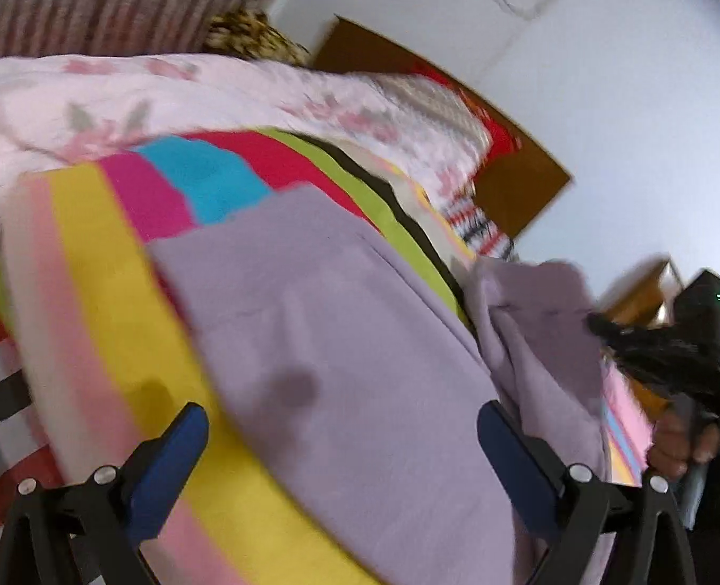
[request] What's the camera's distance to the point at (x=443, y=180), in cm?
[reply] around 97.0 cm
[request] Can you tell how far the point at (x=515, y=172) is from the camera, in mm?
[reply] around 1345 mm
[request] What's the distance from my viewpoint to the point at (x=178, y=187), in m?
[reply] around 0.192 m
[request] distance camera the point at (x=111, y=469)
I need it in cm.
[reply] around 5.8 cm
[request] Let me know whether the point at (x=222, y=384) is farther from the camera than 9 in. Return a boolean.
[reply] false
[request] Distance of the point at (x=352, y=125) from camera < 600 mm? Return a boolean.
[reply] false
